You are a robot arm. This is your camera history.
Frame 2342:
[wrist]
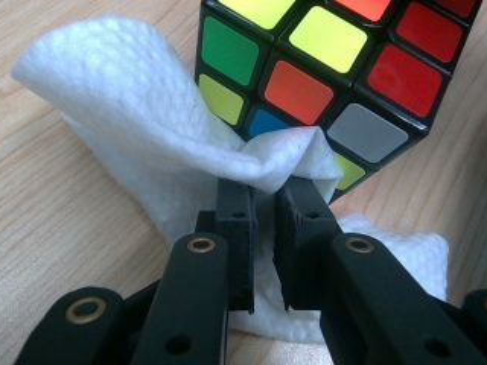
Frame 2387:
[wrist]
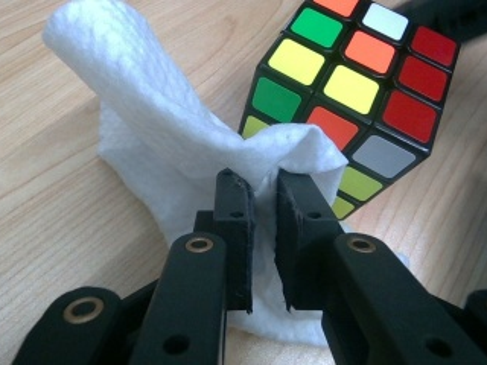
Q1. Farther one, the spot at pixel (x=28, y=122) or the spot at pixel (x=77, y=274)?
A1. Probably the spot at pixel (x=28, y=122).

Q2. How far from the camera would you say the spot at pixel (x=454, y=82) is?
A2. About 195 mm from the camera.

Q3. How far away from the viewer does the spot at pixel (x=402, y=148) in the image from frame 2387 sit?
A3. I'd estimate 96 mm.

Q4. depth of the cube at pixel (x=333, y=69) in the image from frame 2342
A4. The cube at pixel (x=333, y=69) in the image from frame 2342 sits about 75 mm away.

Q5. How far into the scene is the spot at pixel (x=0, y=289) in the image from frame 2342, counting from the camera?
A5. Around 92 mm.

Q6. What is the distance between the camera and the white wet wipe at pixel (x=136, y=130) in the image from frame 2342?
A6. About 67 mm from the camera.

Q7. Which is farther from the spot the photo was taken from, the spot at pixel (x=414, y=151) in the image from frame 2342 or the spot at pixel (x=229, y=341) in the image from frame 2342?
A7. Looks like the spot at pixel (x=414, y=151) in the image from frame 2342.

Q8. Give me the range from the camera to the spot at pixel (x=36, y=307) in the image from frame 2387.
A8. The depth is 109 mm.

